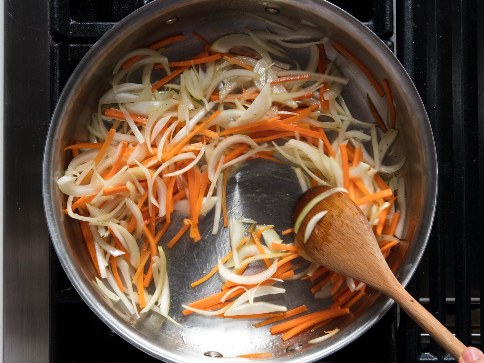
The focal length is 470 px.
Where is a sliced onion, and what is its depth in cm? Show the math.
Location: (159, 281)
Endpoints: (147, 311), (162, 248)
Size in the image = sqrt((162 - 147)^2 + (311 - 248)^2) = 65 px
Physical size ≈ 5.6 cm
Depth = focal length * physical size / size in the image = 470 * 5.6 / 65 = 40.5 cm
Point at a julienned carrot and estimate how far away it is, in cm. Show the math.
Location: (314, 322)
Endpoints: (280, 337), (348, 308)
Size in the image = sqrt((348 - 280)^2 + (337 - 308)^2) = 74 px
Physical size ≈ 6.3 cm
Depth = focal length * physical size / size in the image = 470 * 6.3 / 74 = 40.0 cm
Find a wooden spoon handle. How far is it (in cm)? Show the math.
Location: (427, 321)
Endpoints: (392, 286), (460, 354)
Size in the image = sqrt((460 - 392)^2 + (354 - 286)^2) = 96 px
Physical size ≈ 7.0 cm
Depth = focal length * physical size / size in the image = 470 * 7.0 / 96 = 34.3 cm
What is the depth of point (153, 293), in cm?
42.3
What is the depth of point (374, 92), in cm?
41.5
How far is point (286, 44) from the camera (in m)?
0.416
